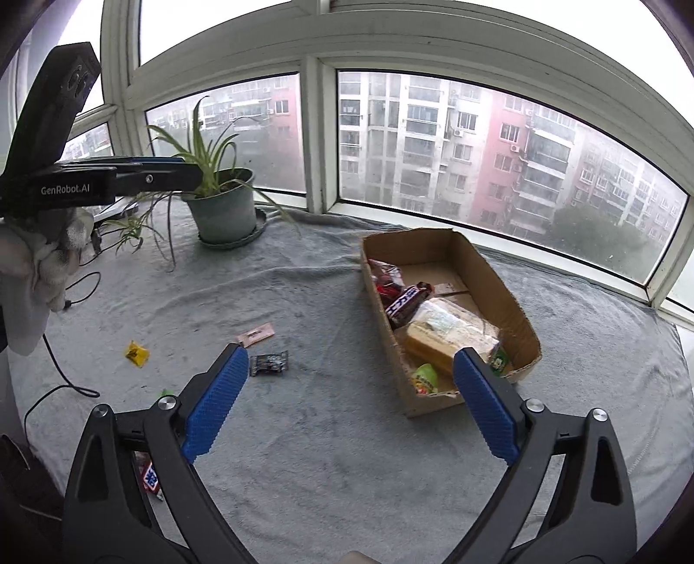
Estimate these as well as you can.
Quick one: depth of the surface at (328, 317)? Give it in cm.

35.1 cm or so.

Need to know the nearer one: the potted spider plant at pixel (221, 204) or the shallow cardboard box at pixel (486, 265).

The shallow cardboard box is nearer.

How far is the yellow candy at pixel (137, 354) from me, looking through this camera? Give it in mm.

It's 276 mm away.

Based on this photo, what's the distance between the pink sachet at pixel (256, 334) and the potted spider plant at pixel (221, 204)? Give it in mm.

The distance is about 234 mm.

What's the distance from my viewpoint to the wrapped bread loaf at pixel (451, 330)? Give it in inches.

Its depth is about 11.0 in.

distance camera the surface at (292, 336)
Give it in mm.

The camera is 326 mm from the surface at (292, 336).

